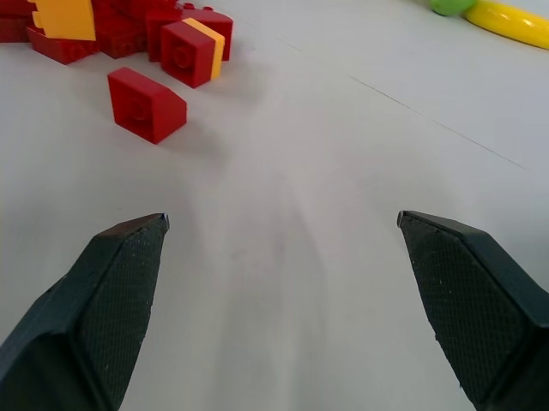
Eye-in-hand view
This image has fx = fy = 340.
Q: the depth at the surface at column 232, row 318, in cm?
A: 13.8 centimeters
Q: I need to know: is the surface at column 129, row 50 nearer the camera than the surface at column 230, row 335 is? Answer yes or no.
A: No
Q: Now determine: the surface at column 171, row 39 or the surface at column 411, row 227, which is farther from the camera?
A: The surface at column 171, row 39
